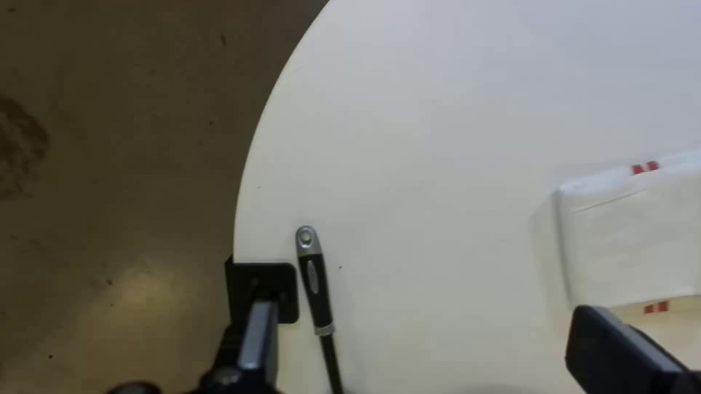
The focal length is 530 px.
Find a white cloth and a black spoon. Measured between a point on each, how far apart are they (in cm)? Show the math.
White cloth: pixel (651, 223), depth ≈ 56.7 cm
Black spoon: pixel (306, 237), depth ≈ 61.2 cm
Gap in the image plane ≈ 36.8 cm
Depth gap = 61.2 - 56.7 = 4.5 cm
Straight-line distance = √(gap in the image plane² + depth gap²) = √(36.8² + 4.5²) = 37.1 cm
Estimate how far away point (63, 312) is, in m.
1.514
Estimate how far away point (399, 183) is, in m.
0.589
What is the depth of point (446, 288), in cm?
61.8
